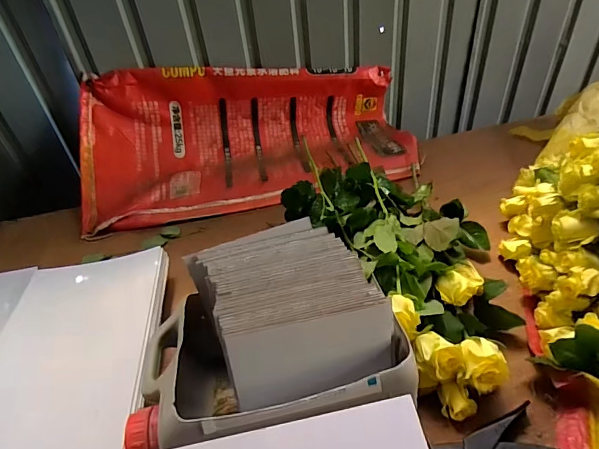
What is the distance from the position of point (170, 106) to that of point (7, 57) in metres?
0.33

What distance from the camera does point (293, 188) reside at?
697mm

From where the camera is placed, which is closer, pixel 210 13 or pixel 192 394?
pixel 192 394

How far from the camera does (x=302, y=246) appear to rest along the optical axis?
49.0cm

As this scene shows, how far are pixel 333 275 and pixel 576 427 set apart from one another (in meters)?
0.31

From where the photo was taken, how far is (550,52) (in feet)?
3.58

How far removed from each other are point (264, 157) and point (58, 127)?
1.482 ft

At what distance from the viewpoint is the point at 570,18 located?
1.06 m

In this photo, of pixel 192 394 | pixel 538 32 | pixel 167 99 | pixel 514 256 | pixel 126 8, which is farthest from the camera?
pixel 538 32

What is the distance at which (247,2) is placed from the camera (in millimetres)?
861

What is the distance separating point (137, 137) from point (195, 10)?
28.8 centimetres

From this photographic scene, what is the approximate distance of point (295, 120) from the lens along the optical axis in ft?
3.33

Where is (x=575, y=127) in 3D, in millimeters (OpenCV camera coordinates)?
(543, -191, 824)

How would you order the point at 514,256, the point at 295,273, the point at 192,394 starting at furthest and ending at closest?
1. the point at 514,256
2. the point at 192,394
3. the point at 295,273

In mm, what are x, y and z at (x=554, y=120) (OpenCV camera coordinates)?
(555, -227, 913)

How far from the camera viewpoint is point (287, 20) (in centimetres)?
89.9

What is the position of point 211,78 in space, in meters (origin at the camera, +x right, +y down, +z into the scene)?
(-0.191, -0.317, 0.910)

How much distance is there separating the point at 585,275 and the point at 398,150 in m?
0.48

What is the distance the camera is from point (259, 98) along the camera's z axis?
973 millimetres

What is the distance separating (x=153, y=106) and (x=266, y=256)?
0.59m

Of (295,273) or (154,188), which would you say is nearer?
(295,273)

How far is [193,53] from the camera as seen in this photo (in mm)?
894

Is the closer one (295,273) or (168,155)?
(295,273)
